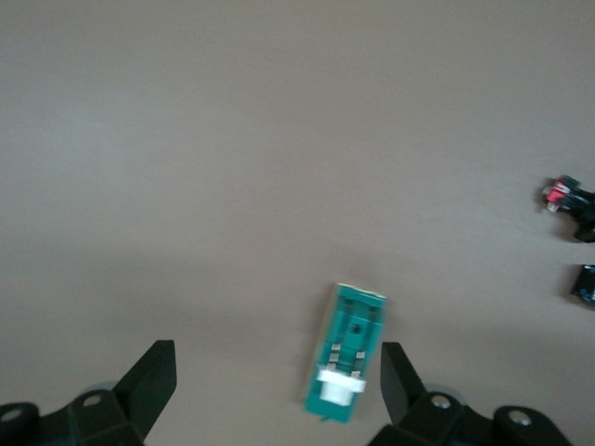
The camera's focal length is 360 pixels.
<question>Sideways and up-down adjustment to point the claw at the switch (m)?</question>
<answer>right by 0.049 meters, then down by 0.069 meters</answer>
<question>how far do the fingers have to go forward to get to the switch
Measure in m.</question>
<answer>roughly 0.141 meters</answer>
